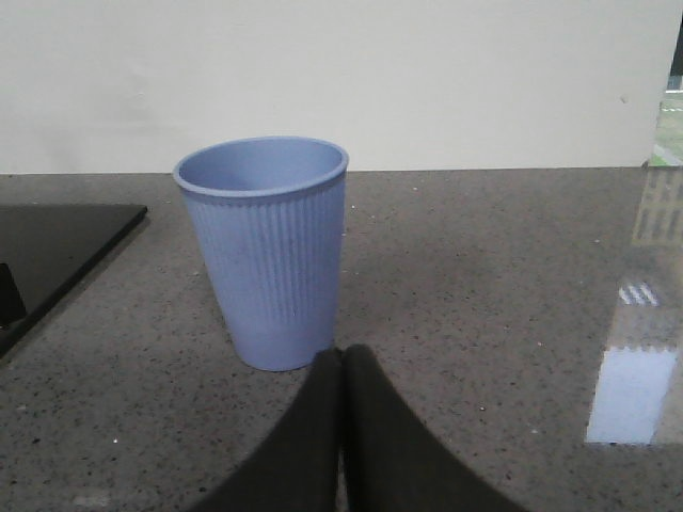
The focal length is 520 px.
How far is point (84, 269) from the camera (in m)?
0.37
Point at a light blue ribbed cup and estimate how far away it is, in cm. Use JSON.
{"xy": [264, 196], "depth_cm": 21.6}
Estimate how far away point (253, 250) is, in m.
0.23
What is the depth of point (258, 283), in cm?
23.9
